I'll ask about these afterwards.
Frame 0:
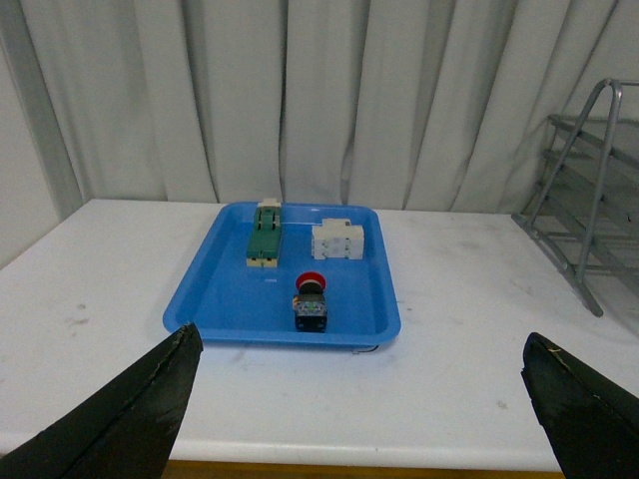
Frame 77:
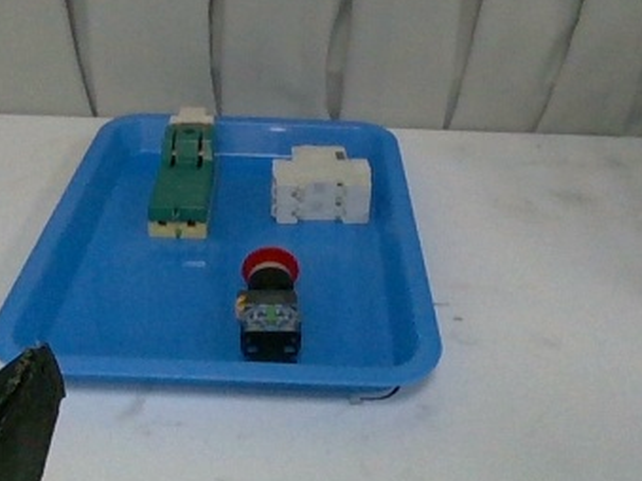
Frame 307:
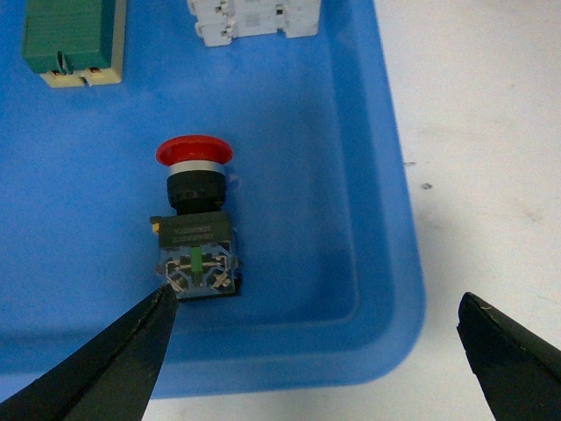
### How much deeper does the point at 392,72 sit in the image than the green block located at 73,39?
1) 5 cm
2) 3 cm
2

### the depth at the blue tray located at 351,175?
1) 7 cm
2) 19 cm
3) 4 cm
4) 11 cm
2

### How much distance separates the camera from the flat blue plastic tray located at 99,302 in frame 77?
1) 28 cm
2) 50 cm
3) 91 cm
2

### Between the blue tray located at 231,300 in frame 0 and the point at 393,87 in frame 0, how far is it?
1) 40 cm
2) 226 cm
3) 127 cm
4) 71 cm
1

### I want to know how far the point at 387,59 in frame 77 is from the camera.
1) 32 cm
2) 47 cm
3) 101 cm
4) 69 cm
4

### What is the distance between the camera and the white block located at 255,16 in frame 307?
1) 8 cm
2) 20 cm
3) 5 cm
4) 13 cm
2

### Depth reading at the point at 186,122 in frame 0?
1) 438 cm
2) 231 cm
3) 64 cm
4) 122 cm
3

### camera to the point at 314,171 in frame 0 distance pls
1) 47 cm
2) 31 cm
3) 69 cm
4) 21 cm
3

